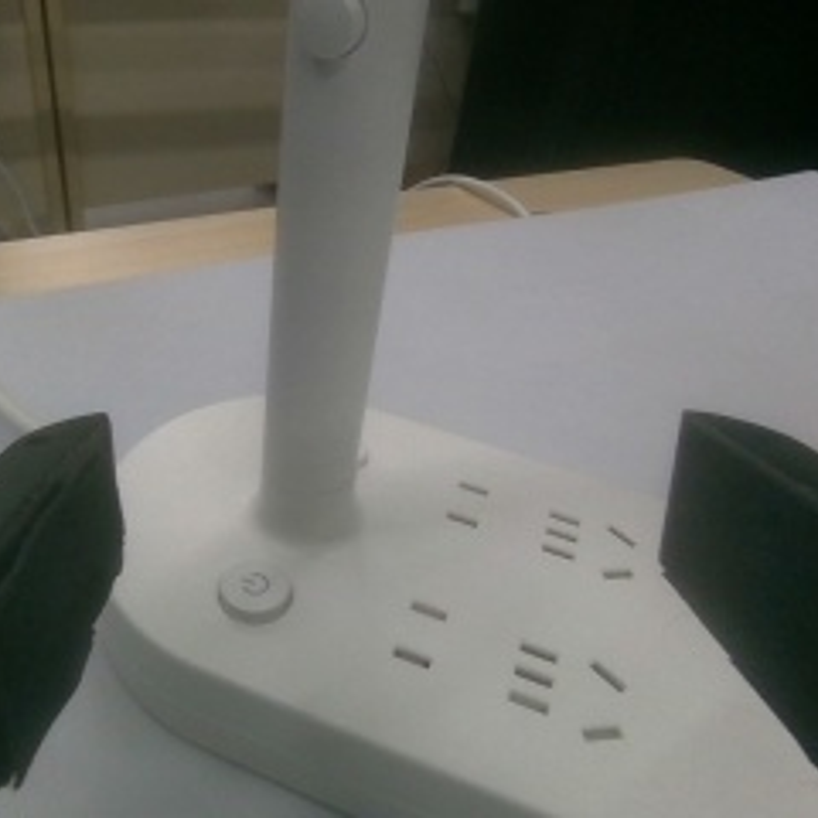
The camera is separated from the small round button at (257, 591) by 6 in.
